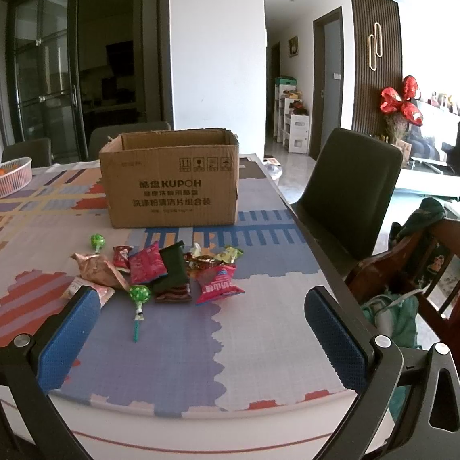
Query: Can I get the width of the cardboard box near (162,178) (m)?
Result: about 0.230 meters
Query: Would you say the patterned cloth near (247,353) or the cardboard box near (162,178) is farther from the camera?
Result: the cardboard box
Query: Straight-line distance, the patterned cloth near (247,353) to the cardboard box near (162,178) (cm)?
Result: about 28.9 centimeters
